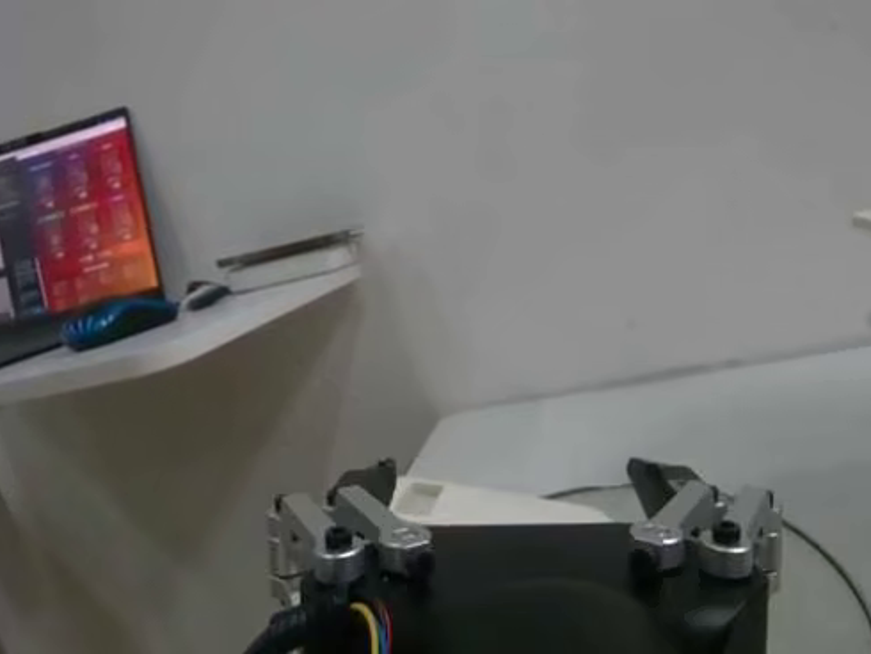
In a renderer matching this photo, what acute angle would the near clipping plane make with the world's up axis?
~12°
